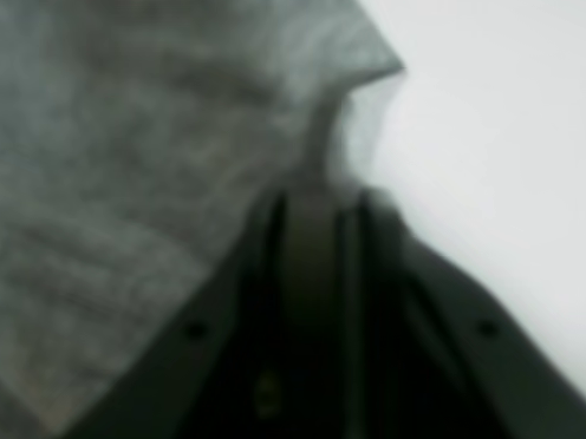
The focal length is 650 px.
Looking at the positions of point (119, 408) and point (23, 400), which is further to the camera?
point (23, 400)

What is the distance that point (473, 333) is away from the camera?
7.9 cm

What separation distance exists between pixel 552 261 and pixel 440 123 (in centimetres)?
3.5

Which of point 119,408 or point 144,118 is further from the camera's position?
point 144,118

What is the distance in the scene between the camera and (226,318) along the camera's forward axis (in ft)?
0.282

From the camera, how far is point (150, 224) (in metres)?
0.126

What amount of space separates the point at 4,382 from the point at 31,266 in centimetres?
2.2

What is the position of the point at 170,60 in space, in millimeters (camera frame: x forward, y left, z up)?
(132, 24, 31)

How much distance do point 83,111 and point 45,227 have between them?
0.080ft

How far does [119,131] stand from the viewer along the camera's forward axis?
0.432 ft

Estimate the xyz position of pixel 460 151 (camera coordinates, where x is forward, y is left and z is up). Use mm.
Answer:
(129, -34, 14)

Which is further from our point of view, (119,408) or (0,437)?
(0,437)

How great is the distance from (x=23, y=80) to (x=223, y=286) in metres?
0.073

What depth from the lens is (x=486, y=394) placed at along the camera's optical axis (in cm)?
6.9

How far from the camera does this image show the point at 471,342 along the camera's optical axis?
0.077m

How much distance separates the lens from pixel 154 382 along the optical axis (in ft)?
0.245

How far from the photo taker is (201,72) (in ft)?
0.428

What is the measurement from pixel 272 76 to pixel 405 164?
31mm

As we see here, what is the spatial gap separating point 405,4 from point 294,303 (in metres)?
0.074

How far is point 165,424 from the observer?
6.8 cm

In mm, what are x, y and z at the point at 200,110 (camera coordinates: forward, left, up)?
(129, 18, 21)
